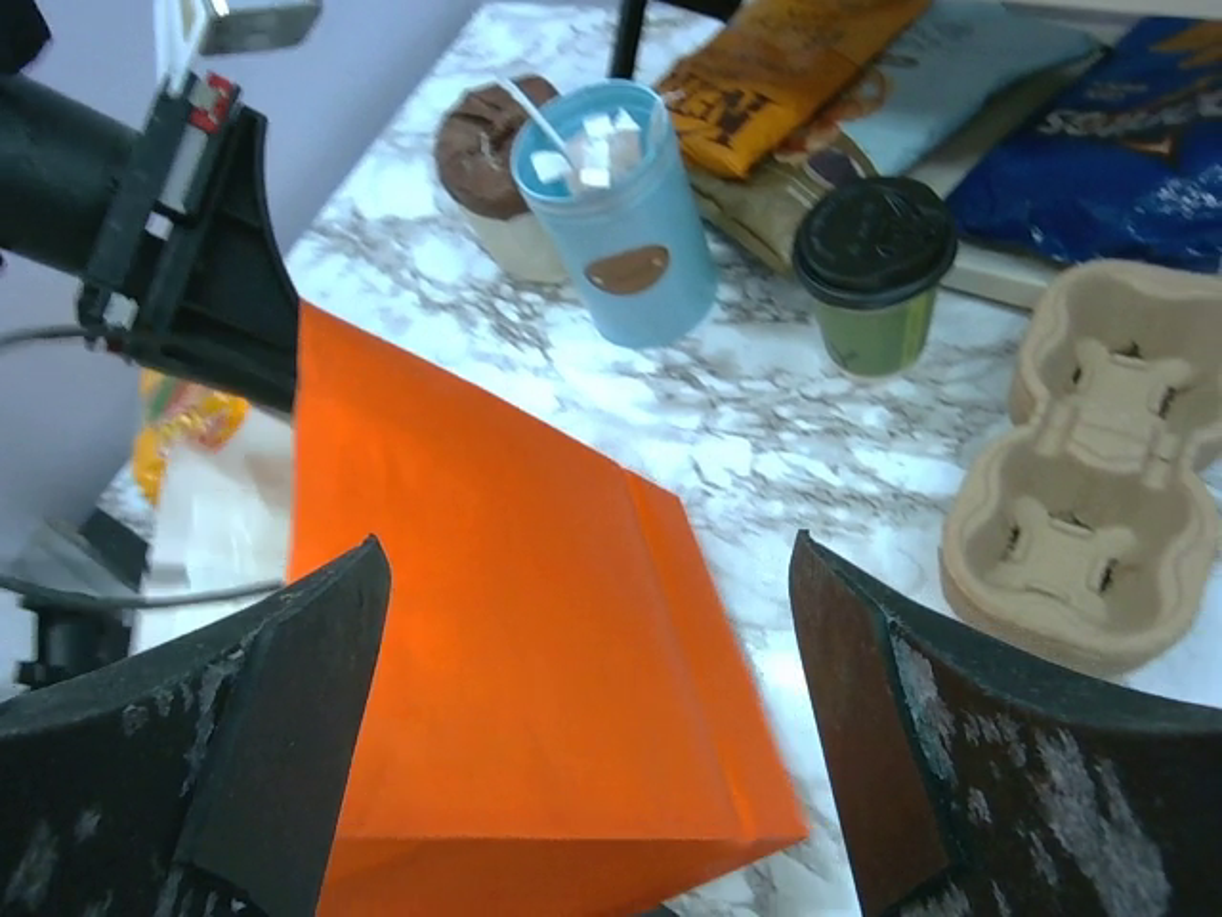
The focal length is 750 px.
(1) In this picture, how far from the camera is the black lid?
Solution: 41.4 centimetres
(2) What's the camera's distance to the brown pulp cup carrier?
Solution: 38.0 centimetres
(3) What's the camera's distance to the blue cup?
Solution: 47.6 centimetres
(4) What's the minimum gripper opening that fits around the black lid?
Solution: 8.5 centimetres
